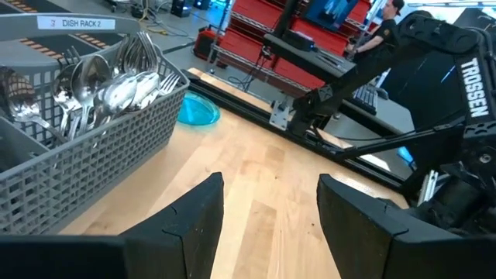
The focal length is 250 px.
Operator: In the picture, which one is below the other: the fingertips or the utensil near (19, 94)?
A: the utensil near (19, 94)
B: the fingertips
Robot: B
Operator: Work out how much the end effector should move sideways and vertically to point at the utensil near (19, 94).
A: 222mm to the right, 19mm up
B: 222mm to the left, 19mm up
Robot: B
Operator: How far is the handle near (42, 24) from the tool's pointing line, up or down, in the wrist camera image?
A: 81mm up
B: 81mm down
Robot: A
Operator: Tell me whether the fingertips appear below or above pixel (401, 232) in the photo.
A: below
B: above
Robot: B
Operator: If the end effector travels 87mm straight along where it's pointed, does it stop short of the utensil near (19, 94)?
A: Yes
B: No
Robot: A
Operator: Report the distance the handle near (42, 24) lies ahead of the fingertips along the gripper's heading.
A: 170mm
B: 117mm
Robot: A
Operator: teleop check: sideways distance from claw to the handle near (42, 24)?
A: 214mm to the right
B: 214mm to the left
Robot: B
